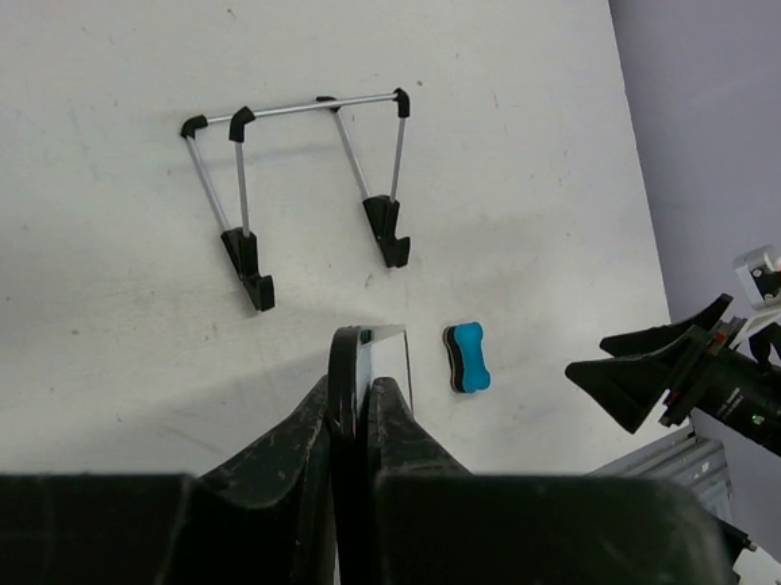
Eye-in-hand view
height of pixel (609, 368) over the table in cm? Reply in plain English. Its height is 15.7 centimeters.
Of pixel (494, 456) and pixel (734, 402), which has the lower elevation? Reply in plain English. It's pixel (494, 456).
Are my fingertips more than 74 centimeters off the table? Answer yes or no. No
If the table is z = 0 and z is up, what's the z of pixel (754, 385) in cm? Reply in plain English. It's 24.2 centimeters up.
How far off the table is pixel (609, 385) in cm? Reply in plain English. Its height is 15.5 centimeters.
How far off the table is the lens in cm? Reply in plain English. It's 44.3 centimeters up.
